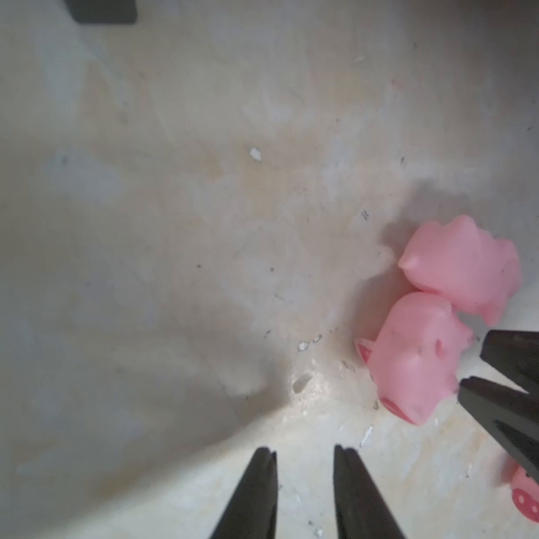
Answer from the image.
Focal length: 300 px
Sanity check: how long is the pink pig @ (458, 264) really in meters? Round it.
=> 0.04 metres
